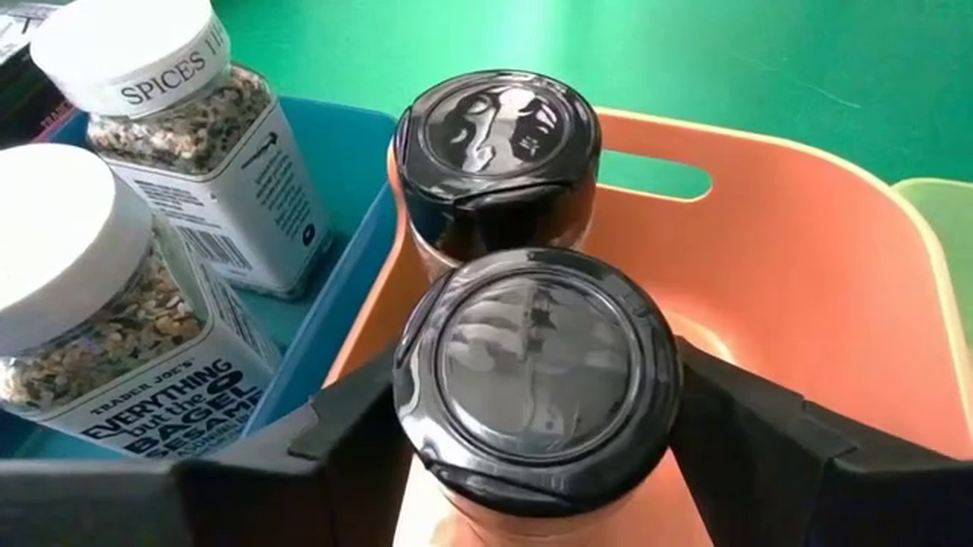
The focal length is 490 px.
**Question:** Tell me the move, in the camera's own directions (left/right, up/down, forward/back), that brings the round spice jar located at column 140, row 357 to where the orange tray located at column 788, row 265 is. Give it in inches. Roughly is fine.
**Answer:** 7 inches right, 1 inch up and 2 inches forward

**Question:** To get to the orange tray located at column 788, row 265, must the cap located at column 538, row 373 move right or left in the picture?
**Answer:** Right

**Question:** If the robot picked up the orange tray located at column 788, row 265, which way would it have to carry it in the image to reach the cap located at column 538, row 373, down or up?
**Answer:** Down

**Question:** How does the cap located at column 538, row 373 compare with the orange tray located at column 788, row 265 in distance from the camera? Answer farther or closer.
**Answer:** Closer

